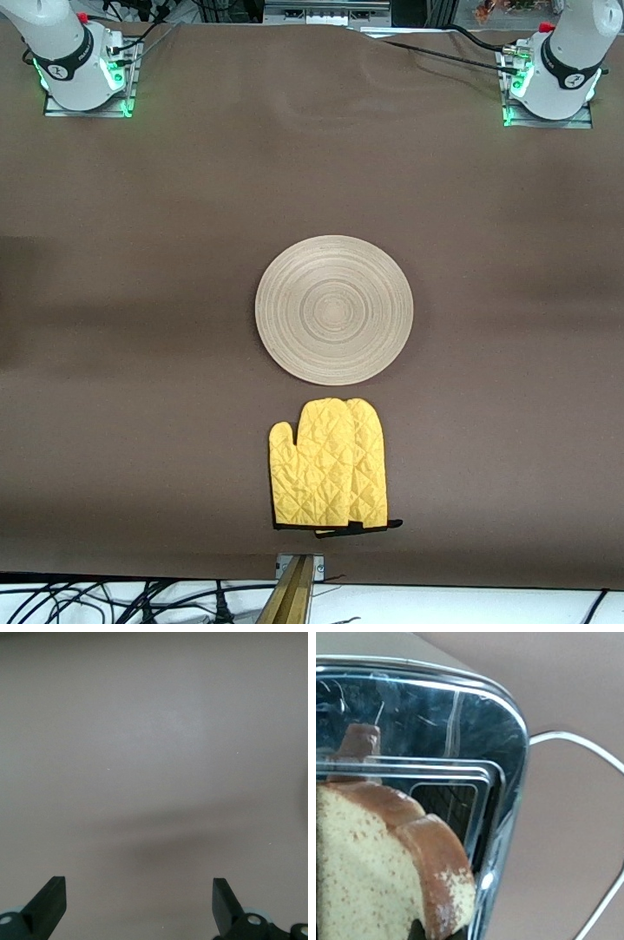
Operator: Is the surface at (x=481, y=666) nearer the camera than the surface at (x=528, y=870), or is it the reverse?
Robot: the surface at (x=481, y=666)
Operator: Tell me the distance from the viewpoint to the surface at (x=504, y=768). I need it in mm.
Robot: about 235 millimeters
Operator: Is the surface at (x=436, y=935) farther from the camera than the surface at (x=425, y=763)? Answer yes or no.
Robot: no
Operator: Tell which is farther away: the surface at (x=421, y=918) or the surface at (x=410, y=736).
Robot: the surface at (x=410, y=736)
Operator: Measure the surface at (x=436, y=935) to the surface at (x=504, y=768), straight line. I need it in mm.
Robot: about 114 millimeters
